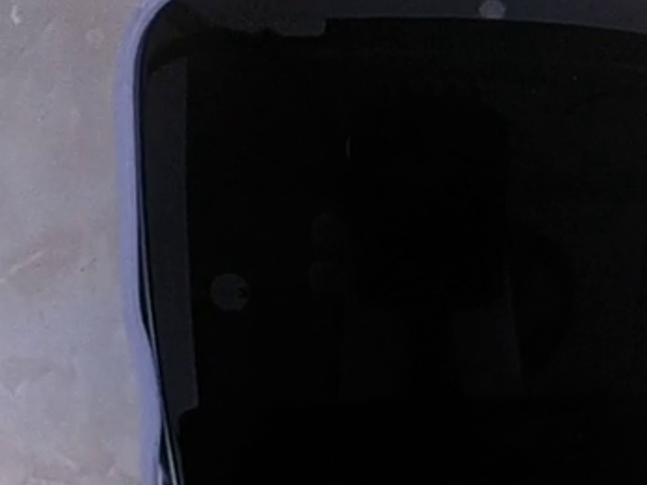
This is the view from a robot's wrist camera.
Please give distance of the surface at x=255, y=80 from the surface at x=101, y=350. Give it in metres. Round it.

Best guess: 0.05 metres.

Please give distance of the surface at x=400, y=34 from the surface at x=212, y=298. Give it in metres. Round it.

Best guess: 0.04 metres.

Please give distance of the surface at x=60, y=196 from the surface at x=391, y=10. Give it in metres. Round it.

Best guess: 0.06 metres.

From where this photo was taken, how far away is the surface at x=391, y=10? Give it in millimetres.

Close to 81 millimetres.

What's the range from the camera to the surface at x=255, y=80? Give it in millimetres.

Looks like 85 millimetres.

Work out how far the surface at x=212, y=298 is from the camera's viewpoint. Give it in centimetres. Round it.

That's 9 centimetres.

